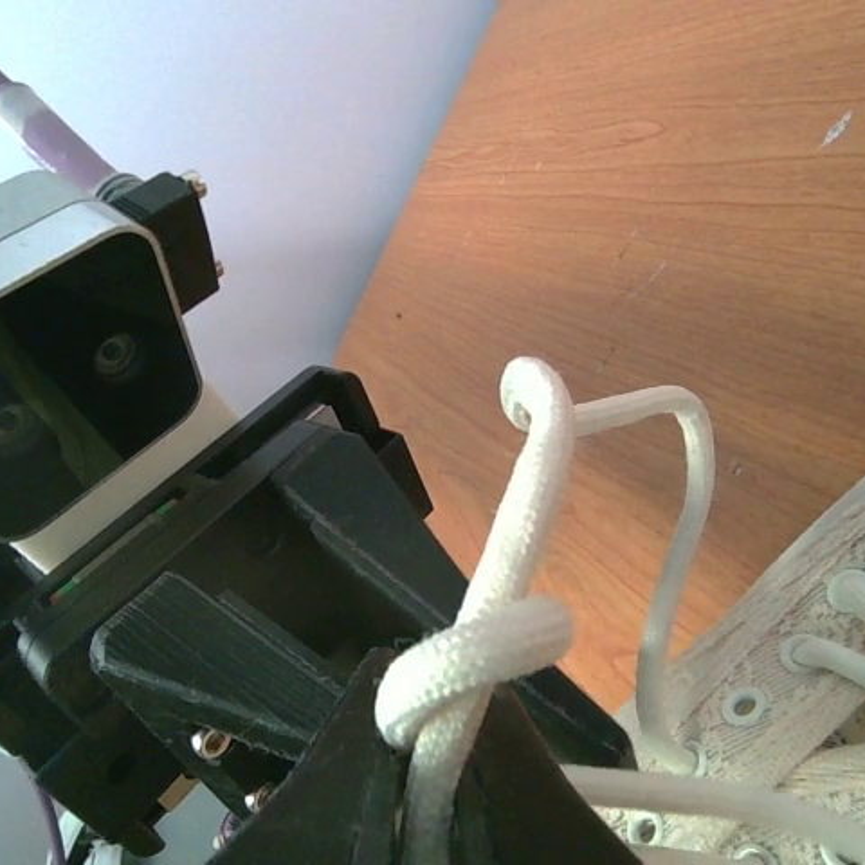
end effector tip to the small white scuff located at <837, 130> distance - 24.4 cm
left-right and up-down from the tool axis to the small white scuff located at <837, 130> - right: 13.8 cm; up: 6.1 cm
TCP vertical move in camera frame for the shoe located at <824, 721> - down
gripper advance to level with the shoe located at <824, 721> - 2.2 cm
